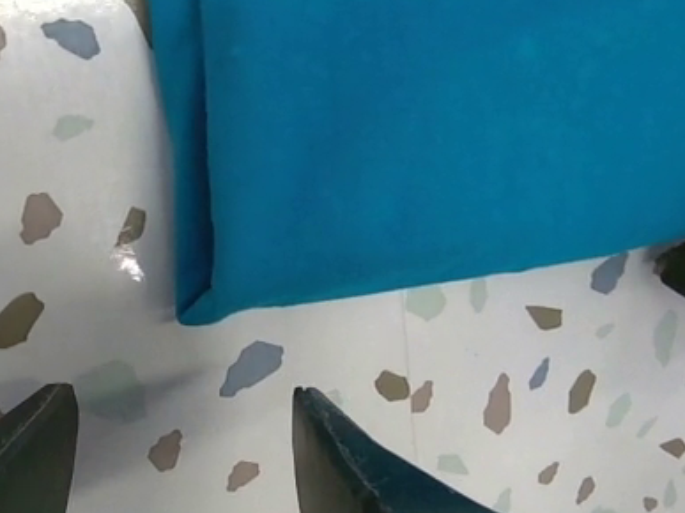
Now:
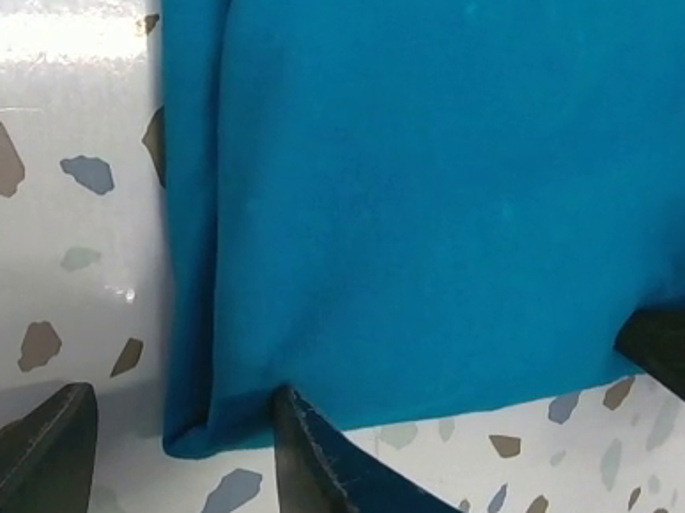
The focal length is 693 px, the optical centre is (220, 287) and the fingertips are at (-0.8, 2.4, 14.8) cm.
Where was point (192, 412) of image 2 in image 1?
[201, 277]
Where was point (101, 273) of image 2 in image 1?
[96, 141]
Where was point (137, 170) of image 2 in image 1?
[122, 31]
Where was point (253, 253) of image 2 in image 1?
[247, 107]
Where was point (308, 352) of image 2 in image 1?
[313, 208]
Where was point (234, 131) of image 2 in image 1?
out of view
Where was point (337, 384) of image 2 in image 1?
[347, 242]
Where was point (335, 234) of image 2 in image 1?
[334, 84]
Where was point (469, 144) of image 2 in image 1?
out of view
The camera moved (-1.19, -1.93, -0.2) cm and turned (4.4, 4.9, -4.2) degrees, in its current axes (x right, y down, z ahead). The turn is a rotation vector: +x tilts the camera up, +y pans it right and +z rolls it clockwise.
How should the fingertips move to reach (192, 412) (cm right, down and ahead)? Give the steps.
Match in image 1: (201, 277)
Lens distortion: small
Corrected for the turn = (201, 277) rotated by (-4.4, -4.9, 4.2) degrees = (140, 327)
Shift in y = 327 - 412 = -85 px
Pixels from centre = 327 - 287 = 40 px
Depth = (focal length * move down - pixels from centre * move ahead) / shift = (693 * (-1.93) - 40 * (-0.2)) / (-85) = (-1337.49 - (-8)) / (-85) = -1329.49 / (-85) = 15.6 cm
Right of the camera = (x - centre x) * depth / focal length = (192 - 220) * 15.6 / 693 = -0.6 cm
Down from the camera = (y - centre y) * depth / focal length = (412 - 287) * 15.6 / 693 = 2.8 cm
Offset = (right, down, depth) - fingertips = (-0.6, 2.8, 15.6) - (-0.8, 2.4, 14.8) = (0.2, 0.4, 0.8) cm
Between the fingers? yes
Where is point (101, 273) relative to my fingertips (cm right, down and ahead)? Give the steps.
Match in image 1: (96, 141)
Lens distortion: small
Corrected for the turn = (96, 141) rotated by (-4.4, -4.9, 4.2) degrees = (45, 183)
Shift in y = 183 - 273 = -90 px
Pixels from centre = 183 - 287 = -104 px
Depth = (focal length * move down - pixels from centre * move ahead) / shift = (693 * (-1.93) - (-104) * (-0.2)) / (-90) = (-1337.49 - 20.8) / (-90) = -1358.29 / (-90) = 15.1 cm
Right of the camera = (x - centre x) * depth / focal length = (101 - 220) * 15.1 / 693 = -2.6 cm
Down from the camera = (y - centre y) * depth / focal length = (273 - 287) * 15.1 / 693 = -0.3 cm
Offset = (right, down, depth) - fingertips = (-2.6, -0.3, 15.1) - (-0.8, 2.4, 14.8) = (-1.8, -2.7, 0.3) cm
Between the fingers? no
